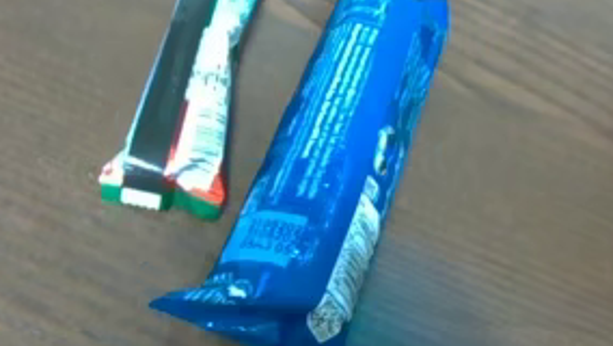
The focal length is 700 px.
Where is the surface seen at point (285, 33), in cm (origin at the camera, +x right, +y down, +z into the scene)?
(-0.8, -5.9, 30.0)

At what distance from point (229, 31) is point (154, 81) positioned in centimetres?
3.4

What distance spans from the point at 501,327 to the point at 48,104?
6.96 inches

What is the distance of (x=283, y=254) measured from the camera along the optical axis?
19.1 cm

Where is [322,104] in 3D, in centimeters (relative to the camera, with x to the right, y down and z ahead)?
(0.6, -2.2, 22.7)

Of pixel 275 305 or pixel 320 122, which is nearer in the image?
pixel 275 305

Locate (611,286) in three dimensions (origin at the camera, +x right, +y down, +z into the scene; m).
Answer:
(0.122, 0.045, 0.267)

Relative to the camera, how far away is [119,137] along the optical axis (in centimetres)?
25.2

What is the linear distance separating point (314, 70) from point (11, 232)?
0.357 ft

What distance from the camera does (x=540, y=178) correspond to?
0.292 m

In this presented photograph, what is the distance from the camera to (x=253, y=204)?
206 millimetres

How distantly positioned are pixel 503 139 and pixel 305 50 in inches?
3.70

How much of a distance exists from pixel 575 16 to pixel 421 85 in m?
0.154

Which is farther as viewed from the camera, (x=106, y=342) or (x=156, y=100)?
(x=156, y=100)

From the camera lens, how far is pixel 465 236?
26.4 centimetres

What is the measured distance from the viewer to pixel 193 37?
0.852ft

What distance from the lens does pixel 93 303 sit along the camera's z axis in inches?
8.50

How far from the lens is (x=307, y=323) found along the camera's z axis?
0.627ft

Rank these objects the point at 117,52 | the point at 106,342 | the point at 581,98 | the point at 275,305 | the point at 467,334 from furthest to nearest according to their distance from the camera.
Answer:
the point at 581,98, the point at 117,52, the point at 467,334, the point at 106,342, the point at 275,305

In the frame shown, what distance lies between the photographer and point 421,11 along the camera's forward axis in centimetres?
26.9

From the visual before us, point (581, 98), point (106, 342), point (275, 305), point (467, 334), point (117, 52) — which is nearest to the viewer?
point (275, 305)

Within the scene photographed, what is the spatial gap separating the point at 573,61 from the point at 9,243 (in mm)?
268

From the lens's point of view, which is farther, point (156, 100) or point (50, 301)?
point (156, 100)
